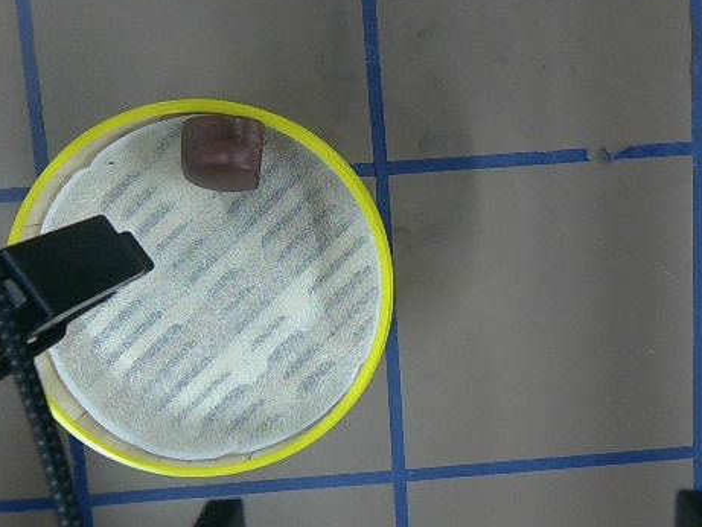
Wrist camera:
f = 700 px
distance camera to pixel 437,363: 0.539 metres
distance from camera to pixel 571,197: 0.514 metres
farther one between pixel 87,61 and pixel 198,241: pixel 87,61
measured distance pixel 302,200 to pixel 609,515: 0.358 metres
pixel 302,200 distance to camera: 0.434 metres
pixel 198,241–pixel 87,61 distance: 0.175 metres
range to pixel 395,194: 0.519 metres
